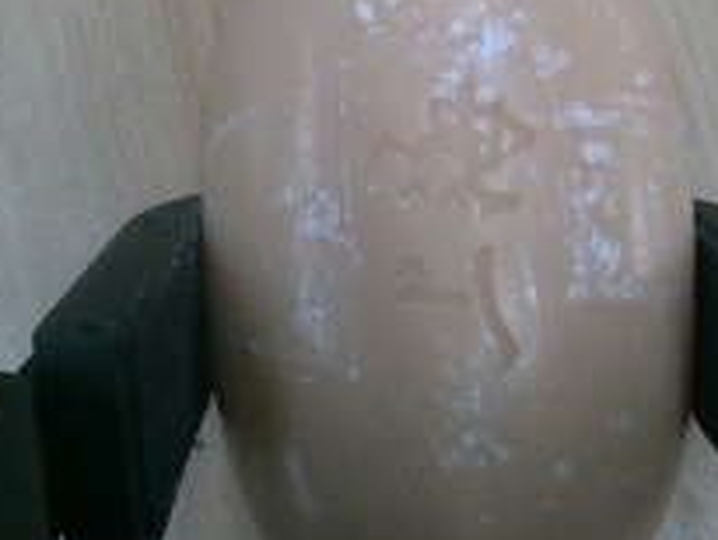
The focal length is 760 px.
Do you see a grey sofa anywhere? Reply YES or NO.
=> NO.
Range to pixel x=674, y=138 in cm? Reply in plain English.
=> Estimated at 7.4 cm.
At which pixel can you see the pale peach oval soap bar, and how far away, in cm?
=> x=446, y=250, 6.9 cm
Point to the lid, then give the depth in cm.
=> I'd need a view that shows the lid, and this one doesn't.
